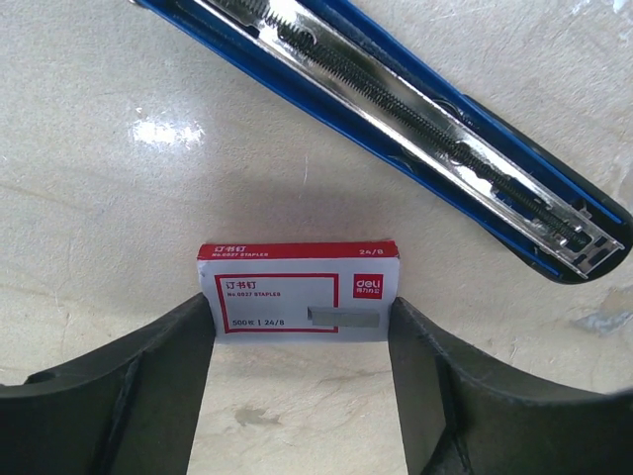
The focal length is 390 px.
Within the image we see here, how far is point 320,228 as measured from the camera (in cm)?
13.5

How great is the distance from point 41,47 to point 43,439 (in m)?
0.10

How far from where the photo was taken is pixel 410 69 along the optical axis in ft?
0.28

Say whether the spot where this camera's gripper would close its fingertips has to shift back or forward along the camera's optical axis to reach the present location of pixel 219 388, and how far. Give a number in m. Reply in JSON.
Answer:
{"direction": "forward", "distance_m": 0.029}

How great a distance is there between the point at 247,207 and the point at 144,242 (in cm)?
4.1

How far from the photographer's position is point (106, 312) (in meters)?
0.15

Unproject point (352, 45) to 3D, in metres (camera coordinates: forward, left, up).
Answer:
(0.085, -0.007, 0.044)

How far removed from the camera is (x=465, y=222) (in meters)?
0.13

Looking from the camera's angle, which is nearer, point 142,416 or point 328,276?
point 142,416

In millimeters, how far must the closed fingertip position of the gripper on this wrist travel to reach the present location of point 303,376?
44

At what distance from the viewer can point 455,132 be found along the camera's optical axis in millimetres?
93

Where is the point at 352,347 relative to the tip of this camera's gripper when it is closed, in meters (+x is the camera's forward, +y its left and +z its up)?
(0.016, -0.021, -0.021)

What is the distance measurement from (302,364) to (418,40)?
0.432ft

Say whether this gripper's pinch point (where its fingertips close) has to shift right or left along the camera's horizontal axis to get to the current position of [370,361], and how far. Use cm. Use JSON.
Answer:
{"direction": "right", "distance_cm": 2.9}

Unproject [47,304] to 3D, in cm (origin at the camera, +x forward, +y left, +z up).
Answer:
(15.1, 10.9, -2.5)

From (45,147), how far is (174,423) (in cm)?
9.3

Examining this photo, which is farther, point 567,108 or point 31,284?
point 31,284

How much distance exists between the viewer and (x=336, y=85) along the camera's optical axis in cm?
9.0

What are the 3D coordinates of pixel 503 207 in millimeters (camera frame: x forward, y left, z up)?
(103, -48, 9)

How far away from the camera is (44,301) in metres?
0.15

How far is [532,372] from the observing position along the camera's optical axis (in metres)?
0.17

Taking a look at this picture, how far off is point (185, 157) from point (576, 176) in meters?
0.11

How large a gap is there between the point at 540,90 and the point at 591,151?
2.9cm

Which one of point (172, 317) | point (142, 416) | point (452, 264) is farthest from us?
point (452, 264)

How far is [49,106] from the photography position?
114 millimetres

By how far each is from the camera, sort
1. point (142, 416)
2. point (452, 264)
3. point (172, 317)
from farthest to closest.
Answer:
point (452, 264) → point (172, 317) → point (142, 416)

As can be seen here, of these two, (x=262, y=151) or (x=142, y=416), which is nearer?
(x=142, y=416)
